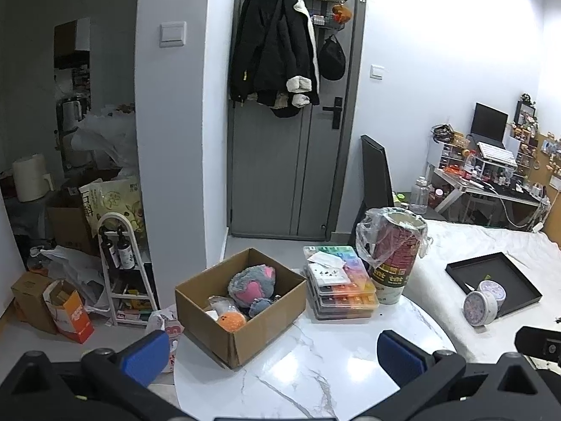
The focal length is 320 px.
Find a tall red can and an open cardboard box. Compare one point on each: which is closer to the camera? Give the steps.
Tall red can: pixel (393, 254), depth ≈ 62.6 cm
Open cardboard box: pixel (269, 313), depth ≈ 52.3 cm
Depths: 52.3 < 62.6
Closer: open cardboard box
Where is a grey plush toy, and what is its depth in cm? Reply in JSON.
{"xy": [250, 286], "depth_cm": 59.3}
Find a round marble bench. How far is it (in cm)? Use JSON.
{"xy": [312, 382], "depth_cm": 50.8}
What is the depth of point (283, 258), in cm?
209.7
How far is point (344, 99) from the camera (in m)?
1.768
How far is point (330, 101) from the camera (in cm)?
177.3
